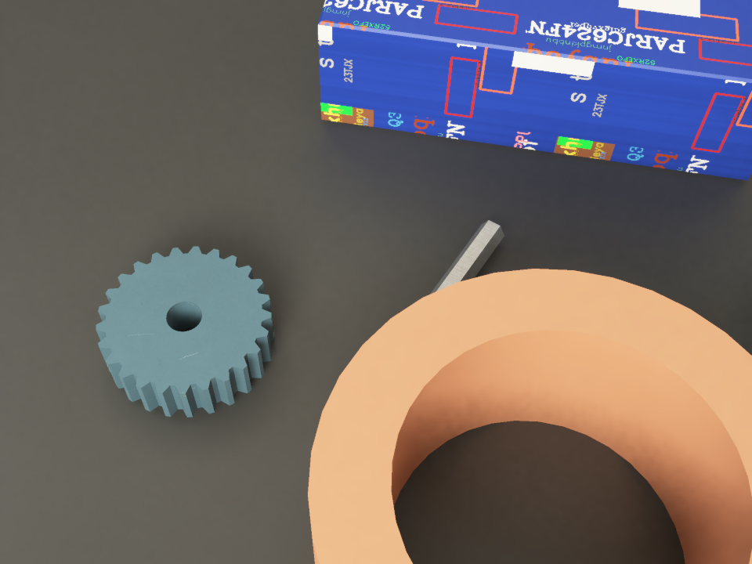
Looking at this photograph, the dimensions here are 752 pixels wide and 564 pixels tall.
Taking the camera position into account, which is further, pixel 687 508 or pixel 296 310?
pixel 296 310

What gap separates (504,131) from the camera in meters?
0.312

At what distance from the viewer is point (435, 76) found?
0.977 ft

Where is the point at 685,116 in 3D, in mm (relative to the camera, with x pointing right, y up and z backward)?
(95, 51, -293)

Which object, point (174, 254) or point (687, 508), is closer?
point (687, 508)

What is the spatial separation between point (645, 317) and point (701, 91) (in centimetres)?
9.4

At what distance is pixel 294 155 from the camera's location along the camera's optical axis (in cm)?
31.4

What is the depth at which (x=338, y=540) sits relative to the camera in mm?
193

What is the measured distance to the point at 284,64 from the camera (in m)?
0.338

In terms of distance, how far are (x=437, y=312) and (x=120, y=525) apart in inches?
3.88

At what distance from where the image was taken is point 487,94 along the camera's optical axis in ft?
0.984

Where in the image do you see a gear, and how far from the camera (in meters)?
[193, 354], 0.256 meters

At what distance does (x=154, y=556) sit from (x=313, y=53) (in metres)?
0.186

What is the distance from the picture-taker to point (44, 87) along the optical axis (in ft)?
1.082

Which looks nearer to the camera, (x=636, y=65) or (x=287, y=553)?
(x=287, y=553)

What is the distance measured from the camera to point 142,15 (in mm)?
351

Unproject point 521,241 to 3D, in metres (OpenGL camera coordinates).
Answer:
(0.045, 0.013, -0.296)

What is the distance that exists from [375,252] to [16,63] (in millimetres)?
150
